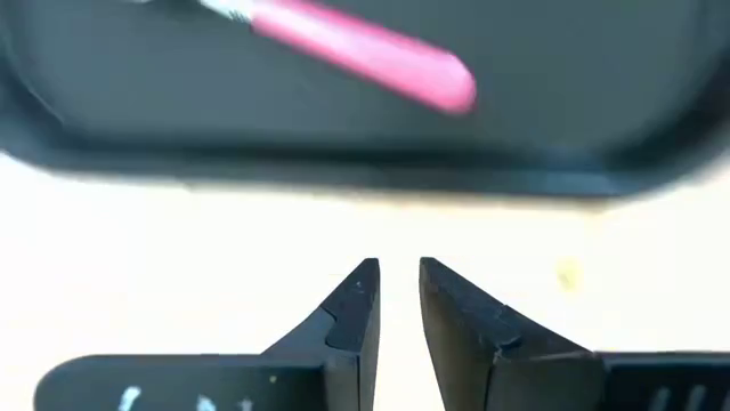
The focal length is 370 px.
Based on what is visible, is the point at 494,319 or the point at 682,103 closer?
the point at 494,319

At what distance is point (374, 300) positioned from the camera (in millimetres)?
77

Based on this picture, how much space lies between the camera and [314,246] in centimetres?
19.0

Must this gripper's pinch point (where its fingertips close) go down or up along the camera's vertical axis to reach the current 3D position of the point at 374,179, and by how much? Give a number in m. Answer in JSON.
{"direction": "up", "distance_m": 0.033}

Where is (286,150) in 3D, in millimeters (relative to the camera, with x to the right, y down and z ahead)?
(-39, -28, 178)

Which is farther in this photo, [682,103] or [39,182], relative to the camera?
[39,182]

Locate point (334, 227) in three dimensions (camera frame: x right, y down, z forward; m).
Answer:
(-0.017, 0.009, 0.188)

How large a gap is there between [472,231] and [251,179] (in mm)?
109

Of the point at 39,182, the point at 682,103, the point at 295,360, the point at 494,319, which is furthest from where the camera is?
the point at 39,182

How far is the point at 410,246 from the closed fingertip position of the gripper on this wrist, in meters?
0.078

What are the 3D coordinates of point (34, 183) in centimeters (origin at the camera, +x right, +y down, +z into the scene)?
(-17.6, -1.4, 19.3)

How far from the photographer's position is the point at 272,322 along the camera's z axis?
0.660 feet

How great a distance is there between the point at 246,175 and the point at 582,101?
15.4 centimetres

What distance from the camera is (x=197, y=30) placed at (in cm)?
17.0

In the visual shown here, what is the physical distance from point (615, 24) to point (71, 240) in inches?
11.28

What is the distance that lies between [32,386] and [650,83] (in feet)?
1.208

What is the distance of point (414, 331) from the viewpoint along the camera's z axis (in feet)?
0.647

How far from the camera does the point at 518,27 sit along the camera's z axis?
16.0cm

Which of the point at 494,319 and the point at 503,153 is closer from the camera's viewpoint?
the point at 494,319

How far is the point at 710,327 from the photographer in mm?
186

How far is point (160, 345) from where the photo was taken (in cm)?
20.9

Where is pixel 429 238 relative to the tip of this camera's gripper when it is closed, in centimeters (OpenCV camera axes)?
(2.1, -0.5, 7.6)

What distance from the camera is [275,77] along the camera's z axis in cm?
17.2

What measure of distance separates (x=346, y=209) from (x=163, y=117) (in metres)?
0.099

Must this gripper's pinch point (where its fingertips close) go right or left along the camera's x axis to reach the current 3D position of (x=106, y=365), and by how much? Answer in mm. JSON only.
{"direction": "left", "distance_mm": 35}

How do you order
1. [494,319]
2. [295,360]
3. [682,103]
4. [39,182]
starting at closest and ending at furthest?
1. [295,360]
2. [494,319]
3. [682,103]
4. [39,182]

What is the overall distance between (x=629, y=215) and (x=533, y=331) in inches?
6.00
